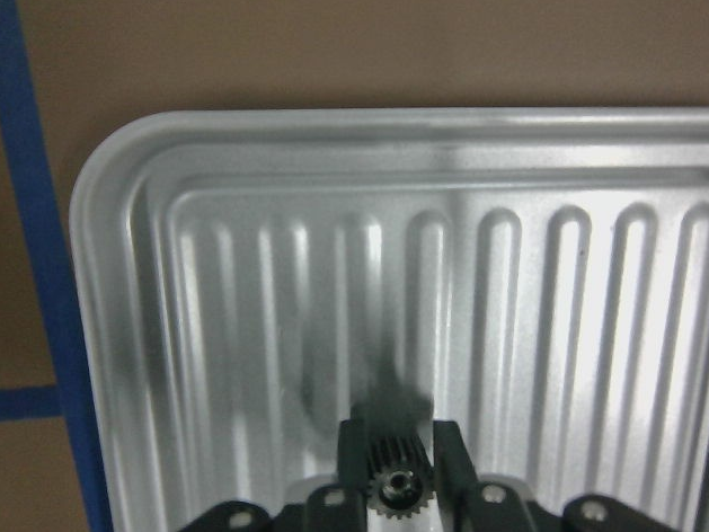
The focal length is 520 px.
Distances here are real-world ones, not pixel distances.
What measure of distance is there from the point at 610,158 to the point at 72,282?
6.02 inches

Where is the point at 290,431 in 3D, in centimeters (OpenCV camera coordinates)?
(-1.9, 5.0, 15.9)

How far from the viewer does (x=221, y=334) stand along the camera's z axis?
14.9 cm

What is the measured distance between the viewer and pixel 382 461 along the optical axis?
0.496ft

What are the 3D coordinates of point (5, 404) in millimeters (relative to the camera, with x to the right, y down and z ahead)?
(-100, 39, 150)

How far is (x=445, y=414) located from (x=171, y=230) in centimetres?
9.7

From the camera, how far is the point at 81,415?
0.502ft

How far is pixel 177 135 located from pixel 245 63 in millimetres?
26

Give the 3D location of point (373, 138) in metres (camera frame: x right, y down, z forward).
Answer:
(0.005, -0.034, 0.138)

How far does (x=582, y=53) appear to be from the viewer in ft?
0.464

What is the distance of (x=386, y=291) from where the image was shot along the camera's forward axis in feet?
0.493

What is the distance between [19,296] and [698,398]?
20.8 centimetres

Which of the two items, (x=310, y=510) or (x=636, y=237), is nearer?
(x=310, y=510)

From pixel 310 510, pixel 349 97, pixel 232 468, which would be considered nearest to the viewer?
pixel 310 510

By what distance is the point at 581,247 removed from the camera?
15.3 cm

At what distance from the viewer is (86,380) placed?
150 millimetres

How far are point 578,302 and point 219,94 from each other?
118 millimetres

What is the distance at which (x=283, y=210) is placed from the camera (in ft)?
0.465

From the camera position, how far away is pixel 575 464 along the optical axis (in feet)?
0.561

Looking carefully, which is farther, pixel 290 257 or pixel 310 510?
pixel 290 257

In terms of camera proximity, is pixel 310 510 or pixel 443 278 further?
pixel 443 278

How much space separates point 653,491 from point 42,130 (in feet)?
0.710

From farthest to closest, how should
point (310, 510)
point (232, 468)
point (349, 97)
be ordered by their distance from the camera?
point (232, 468) → point (349, 97) → point (310, 510)
